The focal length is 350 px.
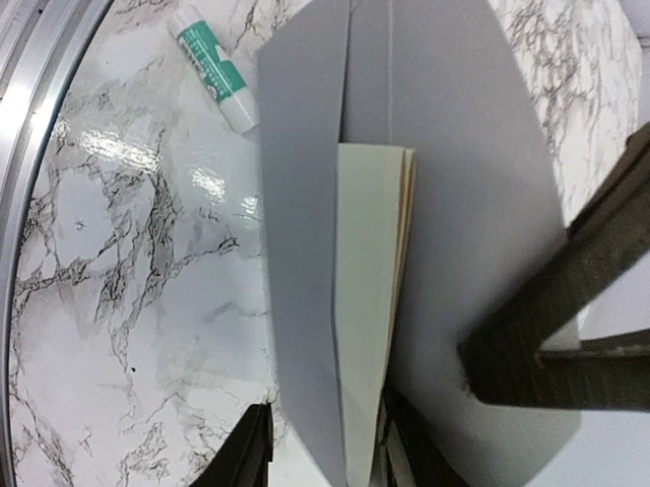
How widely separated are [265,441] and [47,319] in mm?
179

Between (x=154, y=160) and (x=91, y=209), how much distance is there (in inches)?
1.89

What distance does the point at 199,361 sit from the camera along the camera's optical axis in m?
0.223

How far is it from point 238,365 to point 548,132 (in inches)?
15.07

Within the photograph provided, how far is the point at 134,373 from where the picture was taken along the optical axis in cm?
20.6

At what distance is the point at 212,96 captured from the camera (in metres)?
0.189

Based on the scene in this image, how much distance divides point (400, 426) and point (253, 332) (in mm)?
171

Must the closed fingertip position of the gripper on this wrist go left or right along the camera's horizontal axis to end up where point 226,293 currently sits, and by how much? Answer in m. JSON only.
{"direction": "left", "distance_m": 0.059}

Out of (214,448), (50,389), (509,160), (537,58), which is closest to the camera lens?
(509,160)

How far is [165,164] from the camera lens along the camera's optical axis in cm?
18.8

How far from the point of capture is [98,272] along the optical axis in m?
0.184

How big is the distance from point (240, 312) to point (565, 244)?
202mm

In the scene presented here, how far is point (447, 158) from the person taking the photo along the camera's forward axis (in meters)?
0.071

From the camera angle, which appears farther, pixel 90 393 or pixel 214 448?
pixel 214 448

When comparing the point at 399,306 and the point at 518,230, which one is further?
the point at 399,306

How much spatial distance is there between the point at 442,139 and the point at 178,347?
0.209 meters

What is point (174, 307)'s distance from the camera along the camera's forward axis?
0.208 meters

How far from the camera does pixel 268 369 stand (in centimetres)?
24.4

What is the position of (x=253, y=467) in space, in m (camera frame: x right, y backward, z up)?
(-0.016, -0.075, -0.057)

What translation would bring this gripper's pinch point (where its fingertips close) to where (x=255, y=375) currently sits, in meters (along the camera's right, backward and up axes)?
(-0.046, -0.148, -0.046)

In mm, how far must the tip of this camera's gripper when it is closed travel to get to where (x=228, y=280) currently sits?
140

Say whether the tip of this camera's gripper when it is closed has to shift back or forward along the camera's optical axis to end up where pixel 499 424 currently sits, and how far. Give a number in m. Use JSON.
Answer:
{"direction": "back", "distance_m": 0.028}

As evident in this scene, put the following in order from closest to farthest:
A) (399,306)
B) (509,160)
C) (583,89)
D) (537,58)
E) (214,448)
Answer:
(509,160) < (399,306) < (214,448) < (537,58) < (583,89)

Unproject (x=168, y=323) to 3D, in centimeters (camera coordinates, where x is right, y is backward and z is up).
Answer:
(-9.6, -20.9, -5.3)

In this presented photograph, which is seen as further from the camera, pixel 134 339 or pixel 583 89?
pixel 583 89

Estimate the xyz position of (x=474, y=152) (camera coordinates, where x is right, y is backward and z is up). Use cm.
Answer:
(3.3, -6.6, 1.8)

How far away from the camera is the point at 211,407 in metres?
0.233
